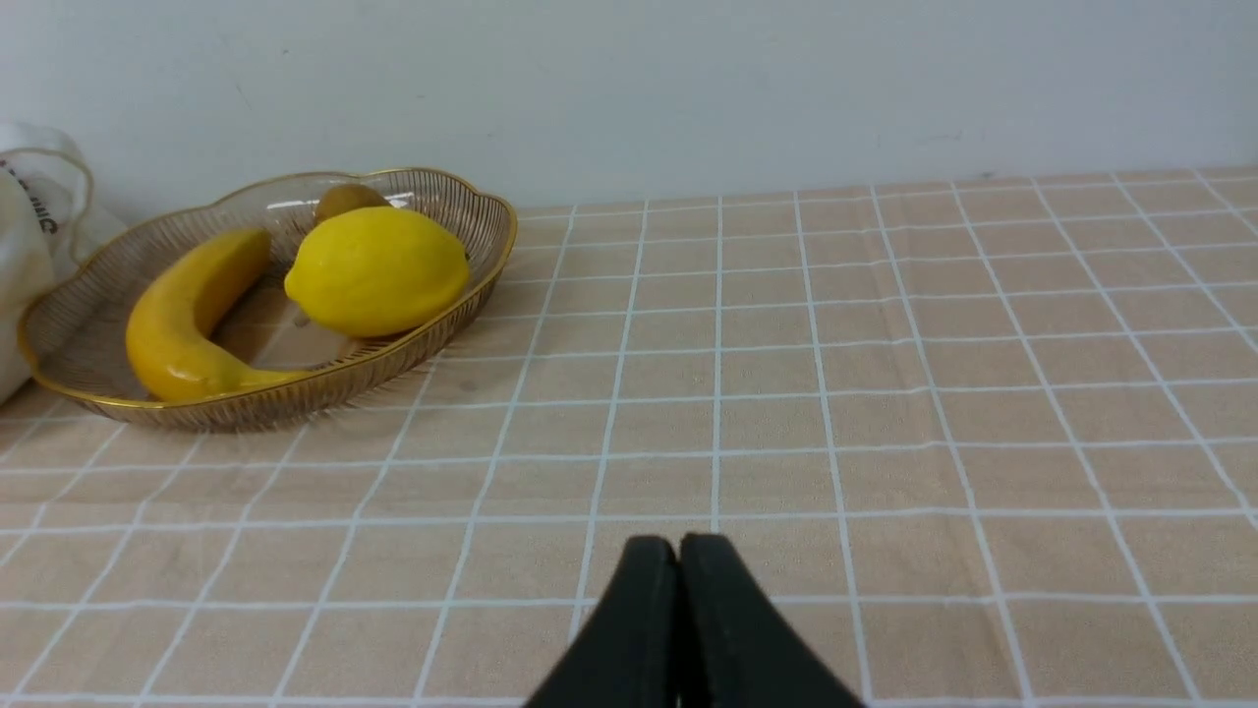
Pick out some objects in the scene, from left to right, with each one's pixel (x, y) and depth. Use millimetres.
white cloth bag: [50, 223]; 481 mm
brown wicker basket: [71, 338]; 454 mm
yellow banana: [170, 350]; 419 mm
brown kiwi: [338, 200]; 504 mm
yellow lemon: [373, 271]; 434 mm

